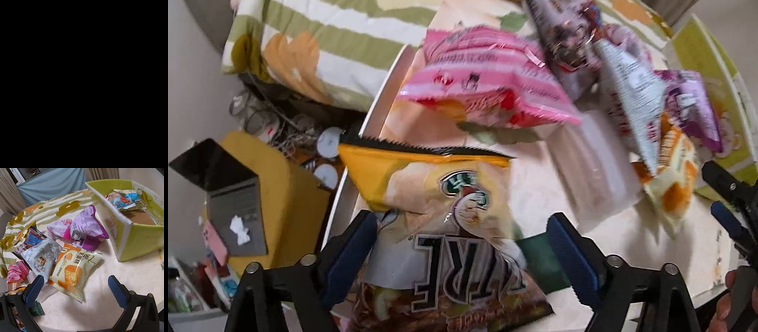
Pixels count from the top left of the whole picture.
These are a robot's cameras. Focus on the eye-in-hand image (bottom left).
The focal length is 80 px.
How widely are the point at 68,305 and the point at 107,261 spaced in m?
0.148

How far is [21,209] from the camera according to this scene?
967mm

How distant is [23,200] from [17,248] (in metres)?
1.442

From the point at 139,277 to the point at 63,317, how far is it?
0.215 m

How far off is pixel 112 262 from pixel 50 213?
816 millimetres

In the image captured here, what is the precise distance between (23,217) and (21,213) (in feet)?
0.381

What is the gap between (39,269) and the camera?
0.519ft

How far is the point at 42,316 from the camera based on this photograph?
14.3cm

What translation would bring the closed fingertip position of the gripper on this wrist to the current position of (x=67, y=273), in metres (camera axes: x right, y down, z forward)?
(-0.018, 0.001, 0.017)

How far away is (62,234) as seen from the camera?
0.224m

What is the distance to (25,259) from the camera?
0.166 metres

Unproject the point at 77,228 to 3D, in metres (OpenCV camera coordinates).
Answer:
(-0.010, -0.049, 0.171)

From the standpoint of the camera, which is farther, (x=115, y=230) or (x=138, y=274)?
(x=138, y=274)

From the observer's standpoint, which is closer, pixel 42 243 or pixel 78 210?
pixel 42 243

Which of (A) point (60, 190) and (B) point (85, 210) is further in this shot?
(A) point (60, 190)

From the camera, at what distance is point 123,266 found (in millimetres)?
171

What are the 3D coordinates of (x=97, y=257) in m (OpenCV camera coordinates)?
(0.031, 0.015, 0.157)

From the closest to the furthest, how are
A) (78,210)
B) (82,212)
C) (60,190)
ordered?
(82,212), (78,210), (60,190)

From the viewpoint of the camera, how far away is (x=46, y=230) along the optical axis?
0.315 meters

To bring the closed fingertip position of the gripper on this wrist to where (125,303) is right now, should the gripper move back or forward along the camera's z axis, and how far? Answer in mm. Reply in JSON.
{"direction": "back", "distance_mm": 72}

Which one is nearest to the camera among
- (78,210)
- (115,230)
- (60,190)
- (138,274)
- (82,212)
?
(115,230)

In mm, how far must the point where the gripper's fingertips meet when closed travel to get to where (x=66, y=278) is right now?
26

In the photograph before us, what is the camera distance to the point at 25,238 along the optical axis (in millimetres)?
211

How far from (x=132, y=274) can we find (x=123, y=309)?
3.35 inches

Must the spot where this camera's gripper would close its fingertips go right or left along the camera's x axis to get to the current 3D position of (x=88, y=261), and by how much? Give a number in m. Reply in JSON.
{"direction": "right", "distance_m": 0.023}

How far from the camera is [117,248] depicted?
149 mm

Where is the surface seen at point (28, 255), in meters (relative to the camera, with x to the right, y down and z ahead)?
(-0.138, 0.012, 0.165)
